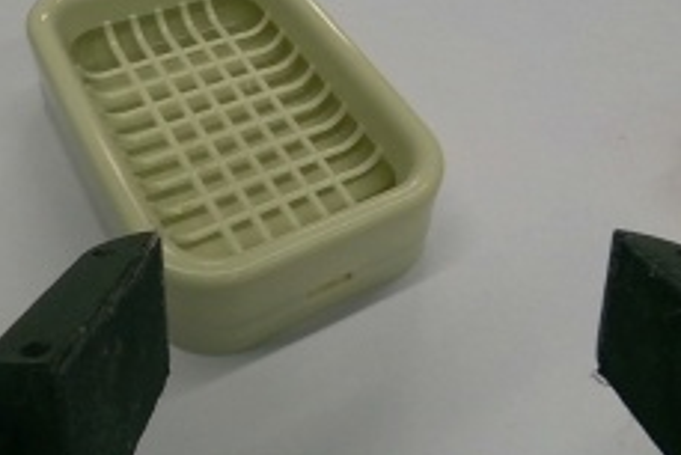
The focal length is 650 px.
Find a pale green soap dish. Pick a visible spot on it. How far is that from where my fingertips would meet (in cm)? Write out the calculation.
Where the fingertips would meet: pixel (370, 278), depth ≈ 11.4 cm
Pale green soap dish: pixel (251, 147), depth ≈ 18.8 cm
Ahead = object depth − fingertip depth = 18.8 − 11.4 = 7.4 cm
Right of the fingertips ≈ -2.8 cm
Down from the fingertips ≈ -3.3 cm
Straight-line distance = √(ahead² + right² + down²) = √(7.4² + (-2.8)² + (-3.3)²) = 8.6 cm
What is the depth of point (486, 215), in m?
0.203
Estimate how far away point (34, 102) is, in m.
0.213
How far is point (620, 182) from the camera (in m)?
0.217
